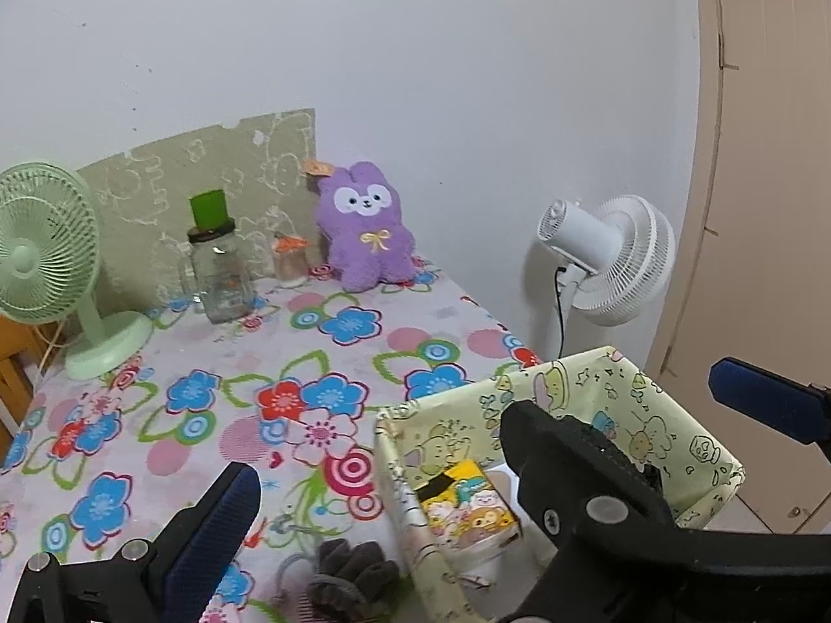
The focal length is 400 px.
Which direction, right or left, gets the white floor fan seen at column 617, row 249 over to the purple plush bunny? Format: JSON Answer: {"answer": "left"}
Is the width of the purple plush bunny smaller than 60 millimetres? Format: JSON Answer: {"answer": false}
